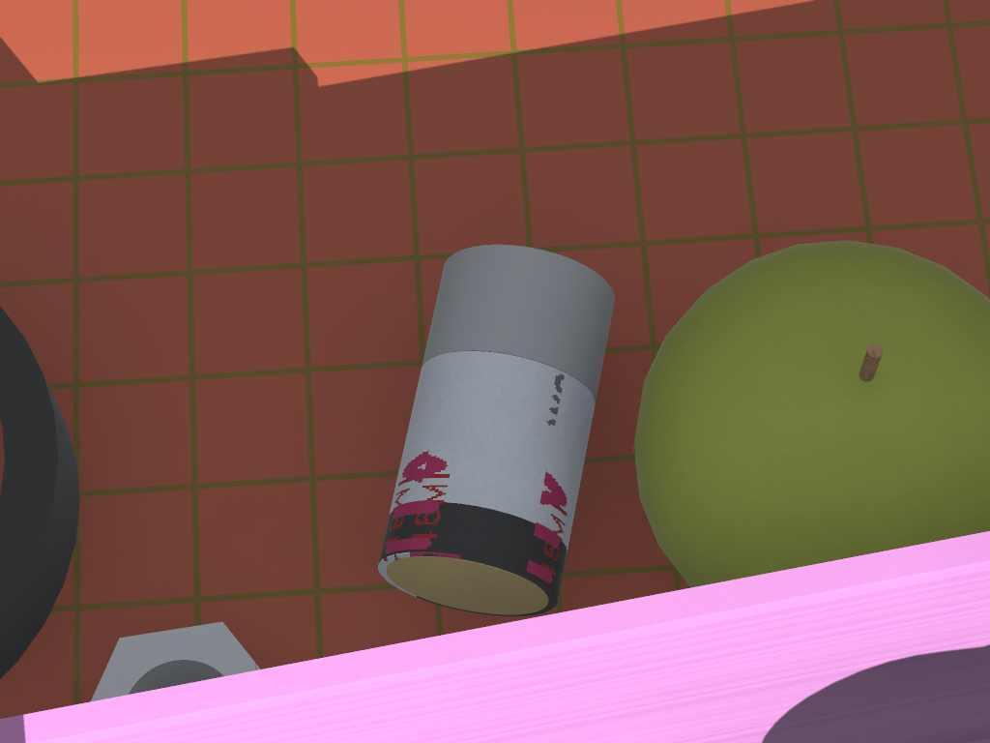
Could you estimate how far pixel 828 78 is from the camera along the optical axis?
0.49 m

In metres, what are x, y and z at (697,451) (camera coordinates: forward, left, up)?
(0.404, -0.034, -0.013)

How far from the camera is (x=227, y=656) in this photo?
16.95 inches

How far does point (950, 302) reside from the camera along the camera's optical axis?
1.336 ft

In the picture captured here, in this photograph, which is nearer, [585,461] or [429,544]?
[429,544]

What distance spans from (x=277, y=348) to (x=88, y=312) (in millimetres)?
38

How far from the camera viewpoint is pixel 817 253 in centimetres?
41.6

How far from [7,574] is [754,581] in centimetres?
15.9

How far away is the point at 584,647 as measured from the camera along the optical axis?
329 mm

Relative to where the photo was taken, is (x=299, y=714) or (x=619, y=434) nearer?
(x=299, y=714)

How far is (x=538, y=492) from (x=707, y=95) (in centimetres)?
10.6

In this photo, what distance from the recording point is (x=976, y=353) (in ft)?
1.32

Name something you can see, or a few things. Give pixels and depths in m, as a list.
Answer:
- battery (499, 431): 0.429 m

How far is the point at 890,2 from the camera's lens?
1.641 feet

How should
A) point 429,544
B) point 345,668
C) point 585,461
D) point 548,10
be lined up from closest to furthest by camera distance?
point 345,668
point 429,544
point 585,461
point 548,10

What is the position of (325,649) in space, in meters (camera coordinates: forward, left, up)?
(0.448, 0.031, -0.051)

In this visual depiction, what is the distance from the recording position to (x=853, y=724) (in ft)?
1.33

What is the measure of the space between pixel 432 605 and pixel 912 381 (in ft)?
0.35
